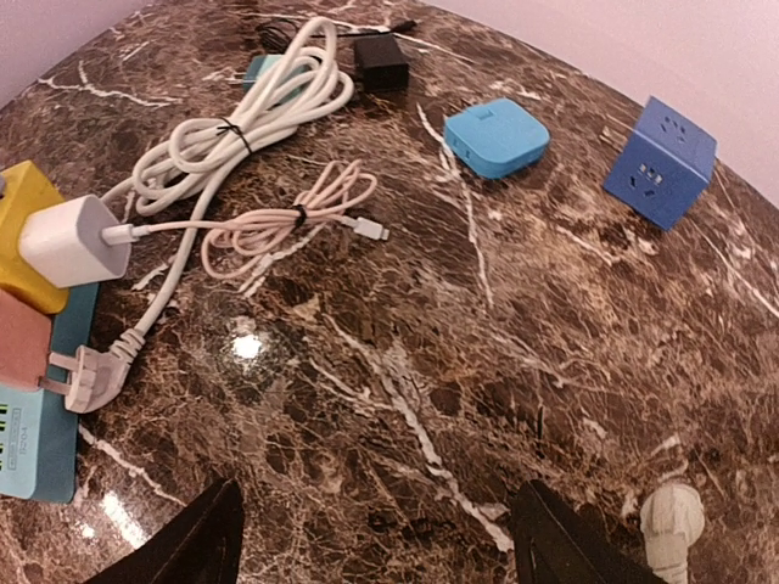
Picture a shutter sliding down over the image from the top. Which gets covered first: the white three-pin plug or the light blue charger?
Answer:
The light blue charger.
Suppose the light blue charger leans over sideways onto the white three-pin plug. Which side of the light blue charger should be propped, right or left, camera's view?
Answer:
Left.
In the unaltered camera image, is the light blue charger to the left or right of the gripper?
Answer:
Right.
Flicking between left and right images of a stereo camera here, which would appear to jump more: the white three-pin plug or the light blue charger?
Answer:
The white three-pin plug.
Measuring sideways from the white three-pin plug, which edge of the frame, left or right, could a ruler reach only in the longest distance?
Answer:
Right.
